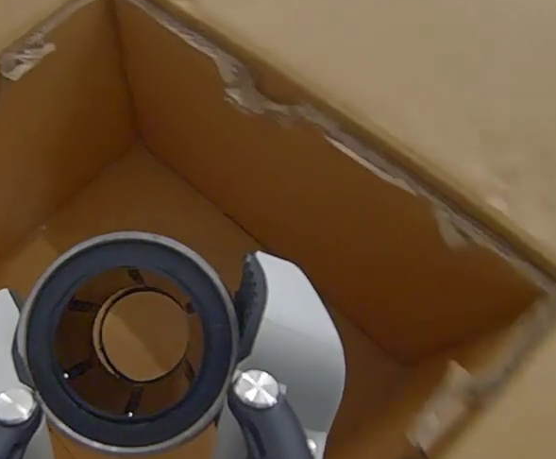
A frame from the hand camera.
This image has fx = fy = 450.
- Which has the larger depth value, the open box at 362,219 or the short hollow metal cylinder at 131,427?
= open box
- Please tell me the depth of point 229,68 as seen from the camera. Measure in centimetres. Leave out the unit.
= 25.9
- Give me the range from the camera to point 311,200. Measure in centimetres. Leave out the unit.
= 28.5
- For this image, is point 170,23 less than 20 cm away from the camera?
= No.
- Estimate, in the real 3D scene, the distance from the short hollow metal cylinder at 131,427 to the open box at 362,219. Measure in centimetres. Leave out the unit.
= 20.0
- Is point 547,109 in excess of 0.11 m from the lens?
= Yes.
